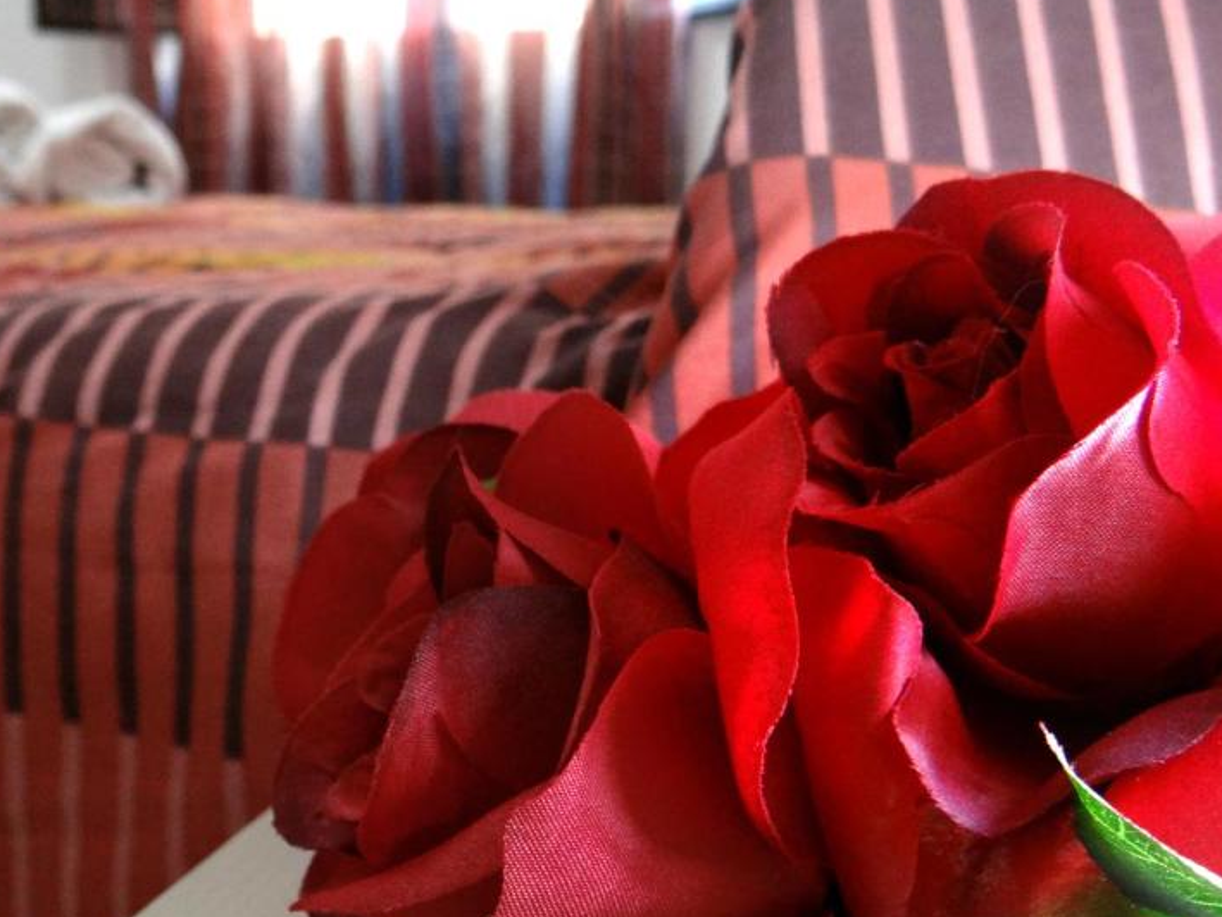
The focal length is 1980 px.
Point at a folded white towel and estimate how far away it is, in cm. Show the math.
Position in the image: (102, 157)
Opposite edges: (24, 157), (181, 154)
Apparent size = sqrt((181 - 24)**2 + (157 - 154)**2) = 157 px
Actual size ~ 13.0 cm
Depth = focal length * actual size / apparent size = 1980 * 13.0 / 157 = 163.9 cm
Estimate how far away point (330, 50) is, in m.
1.96
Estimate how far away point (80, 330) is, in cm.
70.7
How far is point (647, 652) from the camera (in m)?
0.43
